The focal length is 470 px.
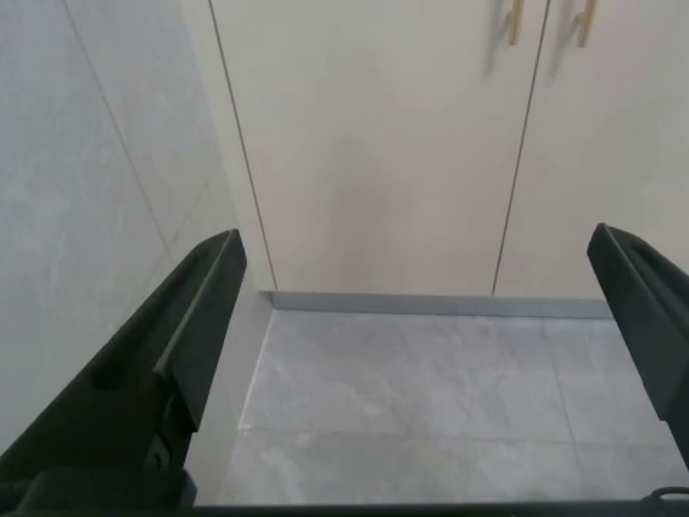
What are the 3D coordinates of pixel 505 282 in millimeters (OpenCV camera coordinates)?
(246, 35, 697)

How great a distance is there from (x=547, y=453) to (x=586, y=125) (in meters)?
0.49

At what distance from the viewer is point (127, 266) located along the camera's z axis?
43.1 cm

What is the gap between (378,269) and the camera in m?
0.71

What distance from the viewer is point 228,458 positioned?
28.38 inches

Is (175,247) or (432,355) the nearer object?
(175,247)

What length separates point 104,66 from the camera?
1.256 feet

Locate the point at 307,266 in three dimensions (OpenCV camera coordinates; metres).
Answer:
(-0.053, 0.011, 0.718)

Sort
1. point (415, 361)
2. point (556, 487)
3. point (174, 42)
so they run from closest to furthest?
point (174, 42)
point (556, 487)
point (415, 361)

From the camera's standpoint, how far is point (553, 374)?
0.78 meters

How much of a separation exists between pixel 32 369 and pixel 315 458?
1.566ft

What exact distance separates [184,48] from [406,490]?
642 mm

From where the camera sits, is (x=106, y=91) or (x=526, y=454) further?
(x=526, y=454)

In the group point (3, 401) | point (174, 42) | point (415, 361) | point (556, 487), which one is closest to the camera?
point (3, 401)

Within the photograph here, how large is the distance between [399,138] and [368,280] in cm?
24.1

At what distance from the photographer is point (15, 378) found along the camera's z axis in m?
0.33

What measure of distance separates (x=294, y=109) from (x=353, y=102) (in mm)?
70

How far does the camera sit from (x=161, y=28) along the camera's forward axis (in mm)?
459

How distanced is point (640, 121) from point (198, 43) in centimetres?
50.2

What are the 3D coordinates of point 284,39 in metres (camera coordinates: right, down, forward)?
(-0.062, -0.233, 0.510)

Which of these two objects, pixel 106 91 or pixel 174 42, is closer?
pixel 106 91

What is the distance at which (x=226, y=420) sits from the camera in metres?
0.72

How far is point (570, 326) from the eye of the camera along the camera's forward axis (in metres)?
0.84
